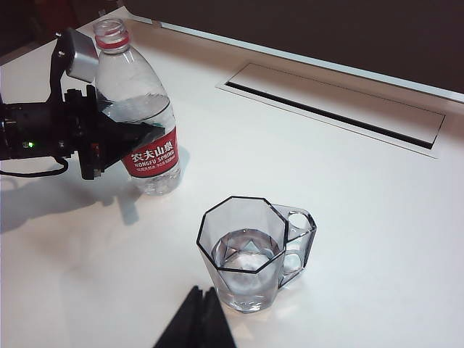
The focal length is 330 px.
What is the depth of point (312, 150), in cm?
50.5
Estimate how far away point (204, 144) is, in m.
0.532
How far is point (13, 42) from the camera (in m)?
2.220
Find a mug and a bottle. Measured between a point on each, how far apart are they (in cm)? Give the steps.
Mug: pixel (254, 250), depth ~ 37.0 cm
Bottle: pixel (131, 93), depth ~ 34.8 cm
Offset in the image plane ~ 21.5 cm
Depth offset = 37.0 - 34.8 = 2.2 cm
Total distance = sqrt(offset in the image plane**2 + depth offset**2) = sqrt(21.5**2 + 2.2**2) = 21.6 cm
